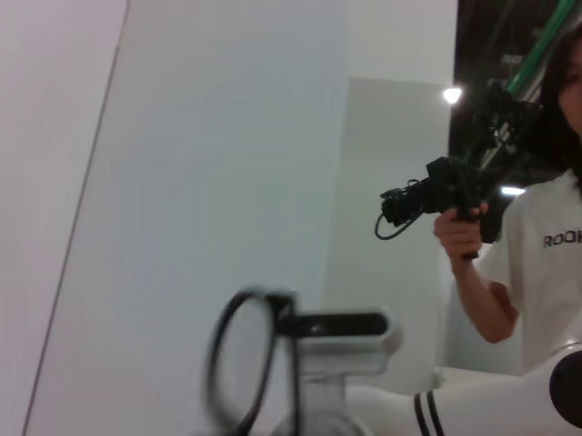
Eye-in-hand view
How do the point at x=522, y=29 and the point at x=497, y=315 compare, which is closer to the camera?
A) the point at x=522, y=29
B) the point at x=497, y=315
B
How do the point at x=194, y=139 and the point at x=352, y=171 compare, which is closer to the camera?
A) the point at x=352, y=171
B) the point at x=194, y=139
B
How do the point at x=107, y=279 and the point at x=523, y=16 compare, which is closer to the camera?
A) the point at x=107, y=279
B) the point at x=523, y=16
A
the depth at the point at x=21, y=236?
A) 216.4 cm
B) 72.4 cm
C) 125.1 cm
B
